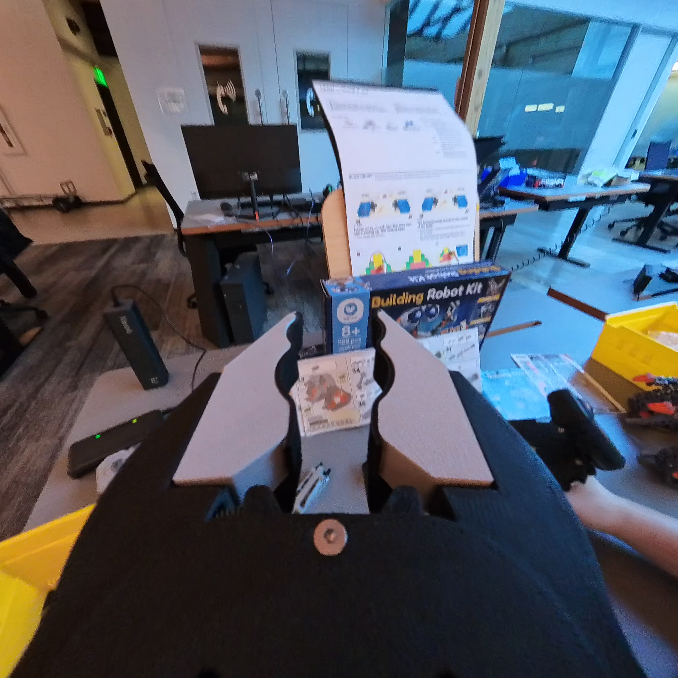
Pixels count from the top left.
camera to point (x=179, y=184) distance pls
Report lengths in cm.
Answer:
375.4
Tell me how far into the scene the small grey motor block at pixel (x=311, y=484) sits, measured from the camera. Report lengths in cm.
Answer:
39.3
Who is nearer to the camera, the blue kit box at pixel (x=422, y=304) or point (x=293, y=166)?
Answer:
blue kit box at pixel (x=422, y=304)
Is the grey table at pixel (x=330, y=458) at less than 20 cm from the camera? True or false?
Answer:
false
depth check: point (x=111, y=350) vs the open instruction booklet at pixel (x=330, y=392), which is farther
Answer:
point (x=111, y=350)
